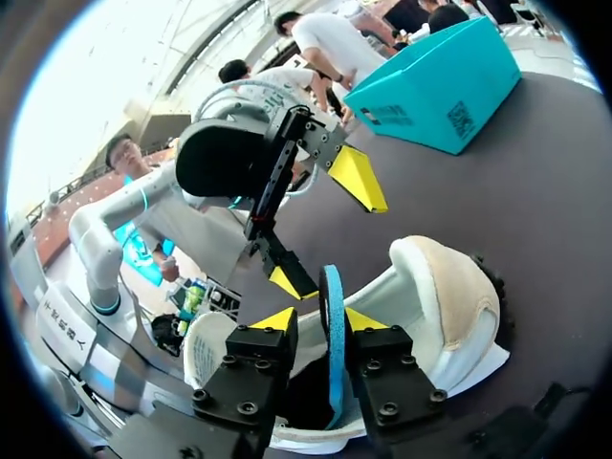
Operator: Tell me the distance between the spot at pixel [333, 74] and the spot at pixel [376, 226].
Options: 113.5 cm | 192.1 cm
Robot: 113.5 cm
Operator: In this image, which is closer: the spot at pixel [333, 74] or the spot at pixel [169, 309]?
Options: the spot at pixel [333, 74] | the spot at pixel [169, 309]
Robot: the spot at pixel [333, 74]
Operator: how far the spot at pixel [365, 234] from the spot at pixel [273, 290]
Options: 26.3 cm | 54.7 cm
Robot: 26.3 cm
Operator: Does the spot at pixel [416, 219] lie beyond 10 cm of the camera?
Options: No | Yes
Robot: Yes
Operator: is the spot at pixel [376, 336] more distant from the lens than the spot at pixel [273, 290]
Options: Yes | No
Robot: No
